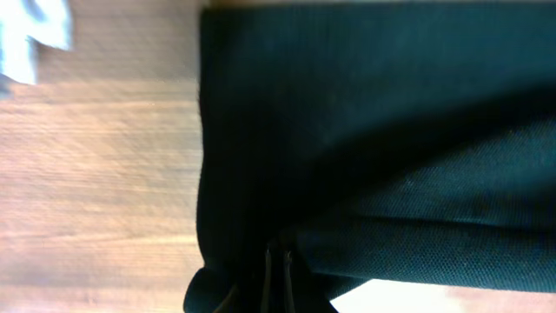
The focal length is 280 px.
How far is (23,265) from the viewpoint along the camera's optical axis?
33.1 cm

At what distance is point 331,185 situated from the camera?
0.211 m

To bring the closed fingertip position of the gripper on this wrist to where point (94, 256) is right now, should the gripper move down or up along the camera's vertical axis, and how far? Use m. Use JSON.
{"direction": "down", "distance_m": 0.076}

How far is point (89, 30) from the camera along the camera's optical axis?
0.510 feet

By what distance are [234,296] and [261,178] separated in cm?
15.4

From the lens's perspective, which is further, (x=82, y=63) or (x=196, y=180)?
(x=196, y=180)

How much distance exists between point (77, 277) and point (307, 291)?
0.398m

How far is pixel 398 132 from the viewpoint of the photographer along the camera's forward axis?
0.624 feet

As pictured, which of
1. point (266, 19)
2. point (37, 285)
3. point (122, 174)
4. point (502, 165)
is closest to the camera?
point (266, 19)

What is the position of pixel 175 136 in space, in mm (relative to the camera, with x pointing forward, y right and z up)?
(199, -73, 15)

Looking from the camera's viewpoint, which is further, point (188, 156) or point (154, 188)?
point (154, 188)

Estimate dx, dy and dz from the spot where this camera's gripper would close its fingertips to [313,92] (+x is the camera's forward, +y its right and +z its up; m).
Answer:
(0.081, 0.022, 0.074)

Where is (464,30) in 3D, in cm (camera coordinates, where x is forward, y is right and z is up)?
(15.4, 10.2, 7.0)

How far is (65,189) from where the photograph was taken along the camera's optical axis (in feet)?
0.792

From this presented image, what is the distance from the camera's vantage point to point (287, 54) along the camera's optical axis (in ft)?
0.533

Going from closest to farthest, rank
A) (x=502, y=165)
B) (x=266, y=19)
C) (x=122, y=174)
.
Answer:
1. (x=266, y=19)
2. (x=502, y=165)
3. (x=122, y=174)

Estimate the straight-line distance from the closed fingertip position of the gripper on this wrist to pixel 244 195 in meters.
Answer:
0.122

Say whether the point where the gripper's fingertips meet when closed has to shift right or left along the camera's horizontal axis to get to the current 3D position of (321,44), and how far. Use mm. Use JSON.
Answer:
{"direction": "right", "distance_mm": 25}

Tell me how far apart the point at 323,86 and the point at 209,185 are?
4.47 inches

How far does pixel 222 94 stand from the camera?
0.583ft

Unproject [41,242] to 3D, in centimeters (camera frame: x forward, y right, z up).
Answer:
(29.7, -25.3, -9.0)

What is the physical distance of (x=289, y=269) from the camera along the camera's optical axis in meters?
0.073

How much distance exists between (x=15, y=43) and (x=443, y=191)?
25.3cm

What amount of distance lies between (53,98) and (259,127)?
137 mm

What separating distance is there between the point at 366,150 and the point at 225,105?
102 millimetres

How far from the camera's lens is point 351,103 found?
0.180 m

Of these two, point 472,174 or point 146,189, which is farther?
point 146,189
